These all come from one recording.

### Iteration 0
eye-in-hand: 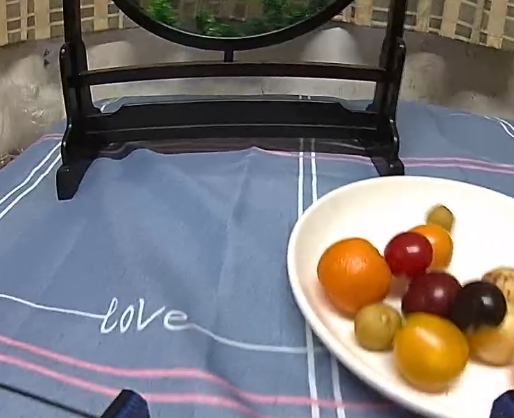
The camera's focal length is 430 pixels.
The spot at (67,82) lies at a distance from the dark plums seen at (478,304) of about 0.424m.

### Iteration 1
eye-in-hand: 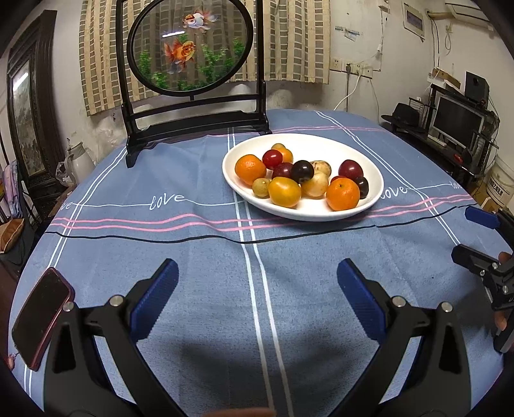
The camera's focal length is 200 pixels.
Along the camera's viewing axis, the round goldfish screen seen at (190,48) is 0.328m out.
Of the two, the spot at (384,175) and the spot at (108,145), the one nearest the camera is the spot at (384,175).
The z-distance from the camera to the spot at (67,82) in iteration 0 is 0.408m.
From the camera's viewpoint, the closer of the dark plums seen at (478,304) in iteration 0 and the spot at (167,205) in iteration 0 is the dark plums seen at (478,304) in iteration 0.
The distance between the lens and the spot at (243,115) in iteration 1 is 0.462m.
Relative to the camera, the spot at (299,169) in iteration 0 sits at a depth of 0.440m.
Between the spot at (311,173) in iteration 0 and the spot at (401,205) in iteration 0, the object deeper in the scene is the spot at (311,173) in iteration 0.
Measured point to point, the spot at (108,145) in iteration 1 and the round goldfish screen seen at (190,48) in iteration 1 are 1.059m apart.
